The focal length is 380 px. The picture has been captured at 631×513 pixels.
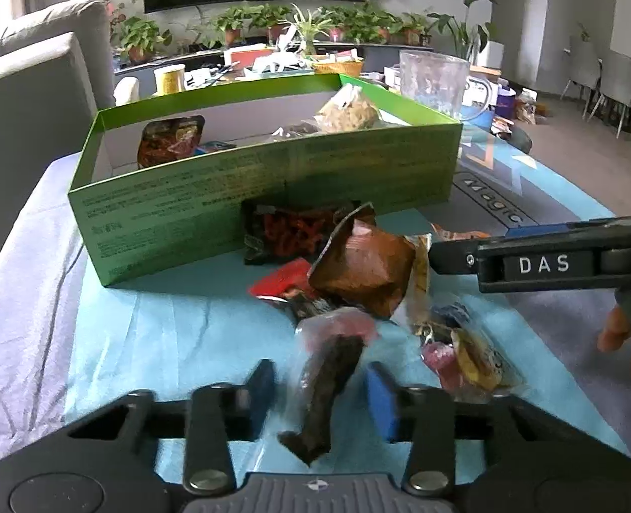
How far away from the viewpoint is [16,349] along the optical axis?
0.534 feet

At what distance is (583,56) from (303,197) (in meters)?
4.349

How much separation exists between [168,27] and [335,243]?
254.4cm

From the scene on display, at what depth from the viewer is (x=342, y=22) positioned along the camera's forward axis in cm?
229.1

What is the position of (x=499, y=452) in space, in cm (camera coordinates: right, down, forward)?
(3.8, 3.9, 6.2)

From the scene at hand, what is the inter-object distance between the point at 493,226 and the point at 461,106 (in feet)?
0.707

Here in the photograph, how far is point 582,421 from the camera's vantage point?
13.3 centimetres

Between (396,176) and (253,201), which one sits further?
(396,176)

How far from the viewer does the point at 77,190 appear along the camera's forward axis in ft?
0.554

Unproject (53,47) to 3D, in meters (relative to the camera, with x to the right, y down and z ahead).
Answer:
(-0.375, -0.311, 0.381)

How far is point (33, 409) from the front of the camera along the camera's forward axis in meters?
0.134

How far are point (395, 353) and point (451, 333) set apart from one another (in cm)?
2.9

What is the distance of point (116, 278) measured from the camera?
0.209 metres

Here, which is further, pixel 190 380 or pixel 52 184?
pixel 52 184

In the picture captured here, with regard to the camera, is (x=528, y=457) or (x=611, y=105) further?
(x=611, y=105)

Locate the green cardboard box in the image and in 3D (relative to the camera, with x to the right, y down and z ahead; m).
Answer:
(268, 188), at (-0.028, -0.041, 0.222)

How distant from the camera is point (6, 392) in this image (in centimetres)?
13.9

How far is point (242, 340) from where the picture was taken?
0.582ft
